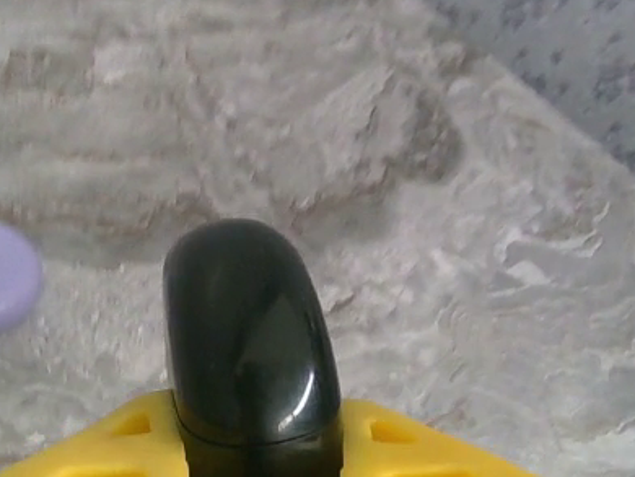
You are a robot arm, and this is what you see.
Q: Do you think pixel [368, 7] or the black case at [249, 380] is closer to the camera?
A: The black case at [249, 380]
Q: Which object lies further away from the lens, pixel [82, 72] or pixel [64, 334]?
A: Pixel [82, 72]
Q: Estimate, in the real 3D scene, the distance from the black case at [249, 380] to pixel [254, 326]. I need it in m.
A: 0.006 metres
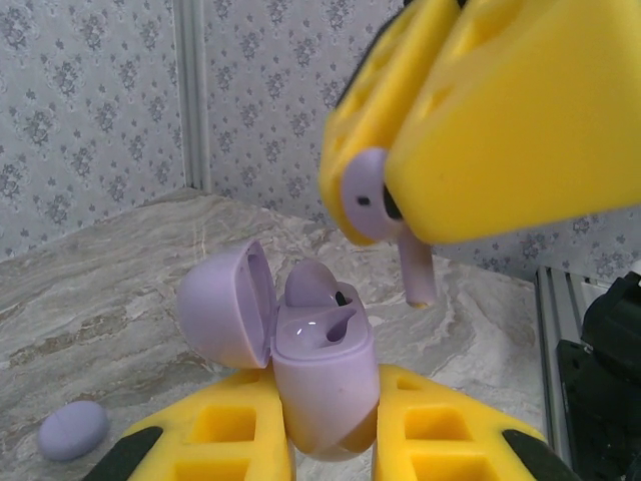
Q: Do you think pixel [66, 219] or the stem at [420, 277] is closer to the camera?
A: The stem at [420, 277]
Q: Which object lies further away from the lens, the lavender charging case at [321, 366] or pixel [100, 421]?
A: Pixel [100, 421]
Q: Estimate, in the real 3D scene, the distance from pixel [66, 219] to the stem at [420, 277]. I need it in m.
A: 0.731 metres
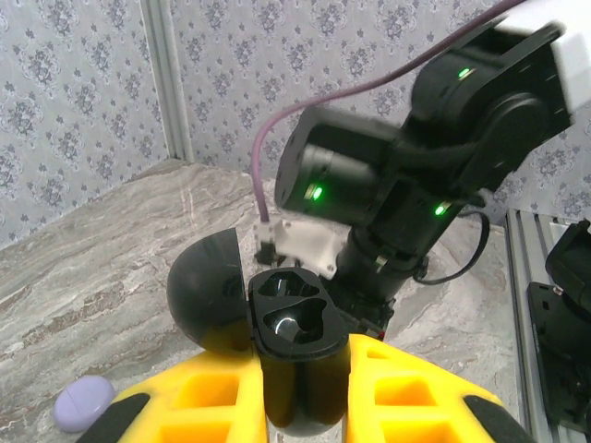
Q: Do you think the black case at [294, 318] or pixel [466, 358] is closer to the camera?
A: The black case at [294, 318]
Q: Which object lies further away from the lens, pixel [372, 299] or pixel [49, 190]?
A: Pixel [49, 190]
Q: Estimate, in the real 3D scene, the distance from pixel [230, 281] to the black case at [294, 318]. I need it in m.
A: 0.022 metres
